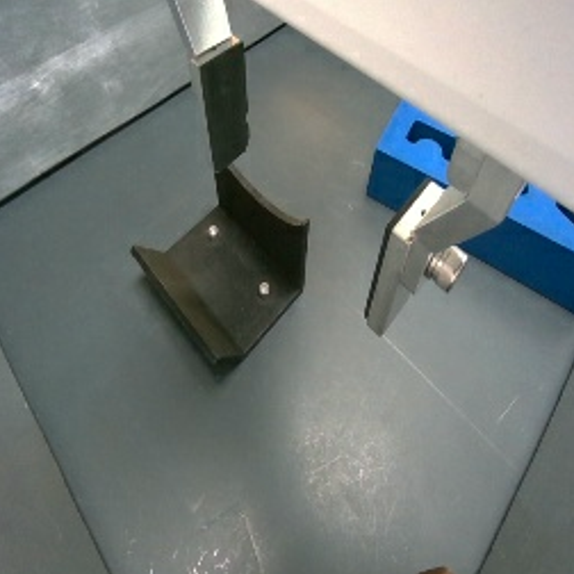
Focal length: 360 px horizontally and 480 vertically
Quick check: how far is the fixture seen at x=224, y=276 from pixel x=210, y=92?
~0.202 meters
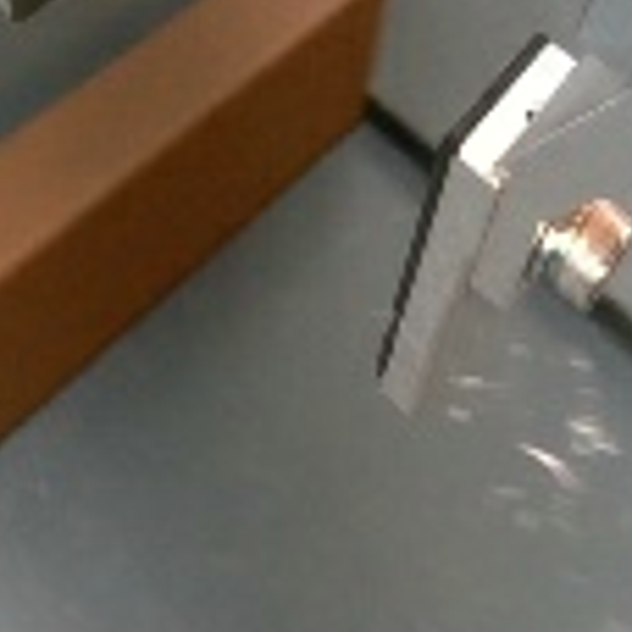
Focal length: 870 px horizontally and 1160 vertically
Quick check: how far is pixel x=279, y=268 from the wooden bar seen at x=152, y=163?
~0.060 meters
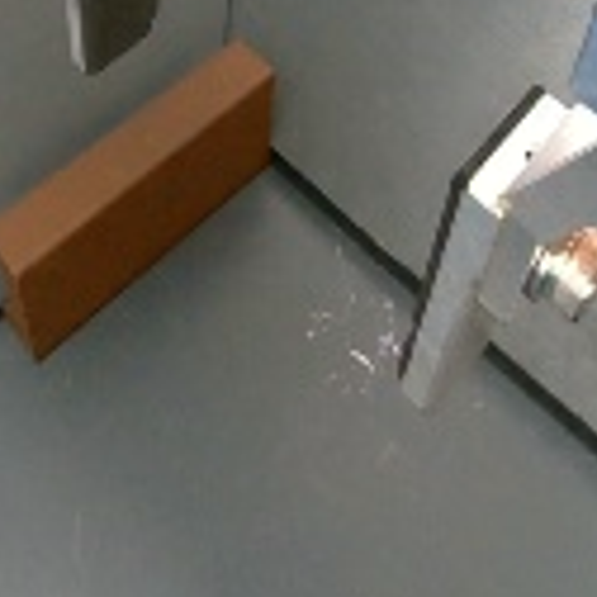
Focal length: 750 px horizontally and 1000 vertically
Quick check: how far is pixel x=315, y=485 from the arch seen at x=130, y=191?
~0.125 meters
